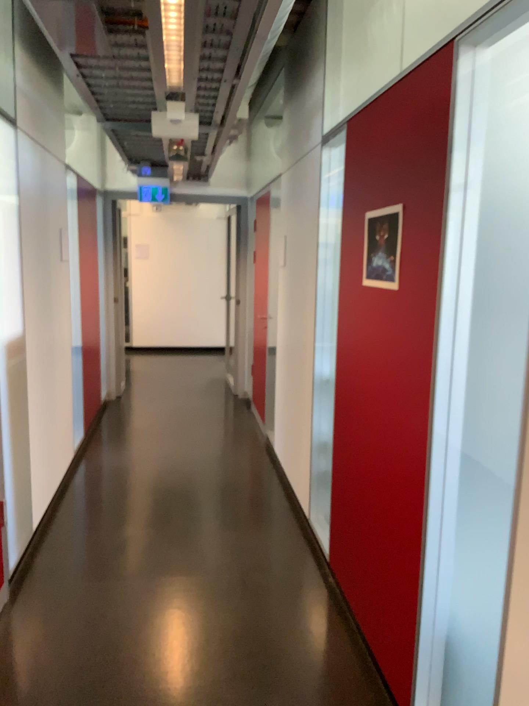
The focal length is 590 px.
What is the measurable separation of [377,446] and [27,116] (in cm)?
237

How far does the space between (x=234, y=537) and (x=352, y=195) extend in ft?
6.52

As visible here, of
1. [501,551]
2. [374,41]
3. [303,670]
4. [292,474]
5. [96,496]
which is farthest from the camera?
[96,496]

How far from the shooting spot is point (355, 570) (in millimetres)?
2393

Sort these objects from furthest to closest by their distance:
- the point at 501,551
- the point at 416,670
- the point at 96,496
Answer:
the point at 96,496, the point at 416,670, the point at 501,551

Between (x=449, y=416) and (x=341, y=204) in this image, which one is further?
(x=341, y=204)

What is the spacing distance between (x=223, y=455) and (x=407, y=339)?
9.95 ft

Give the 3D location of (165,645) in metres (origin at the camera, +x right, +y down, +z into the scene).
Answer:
(-0.40, 1.22, 2.40)

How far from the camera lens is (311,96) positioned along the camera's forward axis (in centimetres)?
314

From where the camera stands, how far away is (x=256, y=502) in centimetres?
383

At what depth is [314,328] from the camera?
10.5 ft

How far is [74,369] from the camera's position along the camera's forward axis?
443 centimetres

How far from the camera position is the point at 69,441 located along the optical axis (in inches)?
165

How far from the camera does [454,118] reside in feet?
5.36

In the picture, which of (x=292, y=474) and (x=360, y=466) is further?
(x=292, y=474)

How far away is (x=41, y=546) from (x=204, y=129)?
251 cm

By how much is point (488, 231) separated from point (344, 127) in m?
1.35

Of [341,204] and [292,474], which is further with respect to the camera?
[292,474]

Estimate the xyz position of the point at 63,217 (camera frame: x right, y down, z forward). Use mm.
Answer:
(-1331, -846, 3938)

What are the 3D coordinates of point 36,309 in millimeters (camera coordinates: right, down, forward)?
(-1204, -192, 3131)

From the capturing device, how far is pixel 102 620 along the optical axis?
8.34 ft

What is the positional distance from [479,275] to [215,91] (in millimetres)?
1570

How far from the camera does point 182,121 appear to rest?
3242 millimetres
